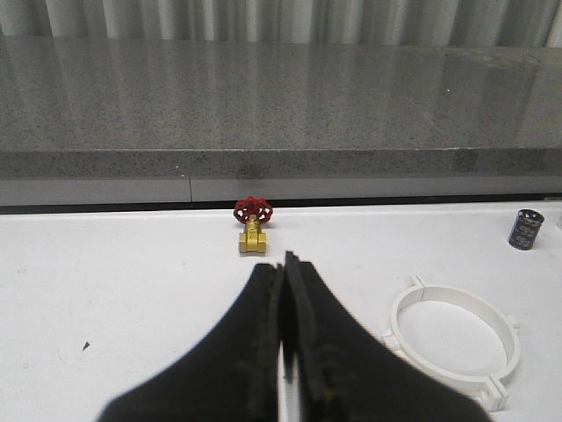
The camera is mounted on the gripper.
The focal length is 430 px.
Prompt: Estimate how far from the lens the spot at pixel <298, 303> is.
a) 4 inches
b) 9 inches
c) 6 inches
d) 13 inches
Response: a) 4 inches

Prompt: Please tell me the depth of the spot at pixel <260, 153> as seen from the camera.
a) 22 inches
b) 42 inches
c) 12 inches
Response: a) 22 inches

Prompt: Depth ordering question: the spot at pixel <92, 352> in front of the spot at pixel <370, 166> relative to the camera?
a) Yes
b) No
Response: a) Yes

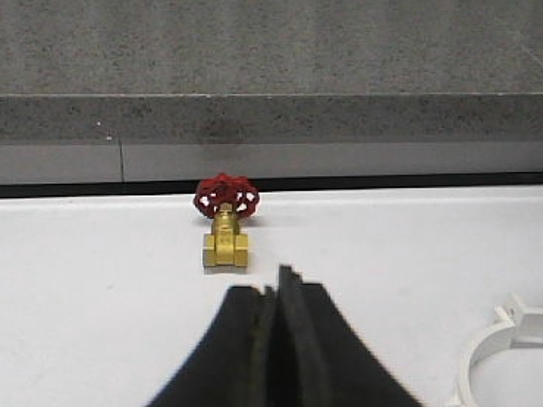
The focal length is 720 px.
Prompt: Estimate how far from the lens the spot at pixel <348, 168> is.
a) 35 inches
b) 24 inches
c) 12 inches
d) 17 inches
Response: b) 24 inches

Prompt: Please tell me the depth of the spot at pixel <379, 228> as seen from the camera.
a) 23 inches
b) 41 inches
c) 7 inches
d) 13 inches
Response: a) 23 inches

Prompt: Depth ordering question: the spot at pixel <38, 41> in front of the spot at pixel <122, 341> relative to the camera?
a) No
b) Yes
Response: a) No

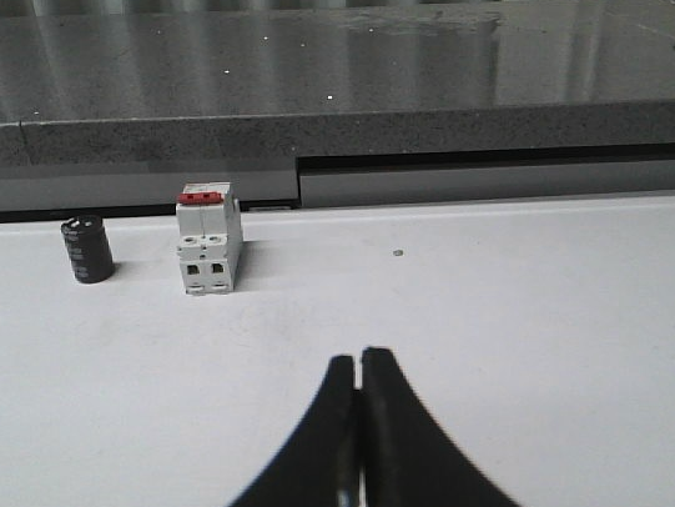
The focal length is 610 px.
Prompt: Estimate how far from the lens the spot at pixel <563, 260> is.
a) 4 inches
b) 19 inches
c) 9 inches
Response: b) 19 inches

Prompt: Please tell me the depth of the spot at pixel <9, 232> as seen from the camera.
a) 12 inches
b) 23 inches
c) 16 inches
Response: b) 23 inches

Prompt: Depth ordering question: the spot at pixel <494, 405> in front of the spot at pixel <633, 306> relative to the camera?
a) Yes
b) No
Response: a) Yes

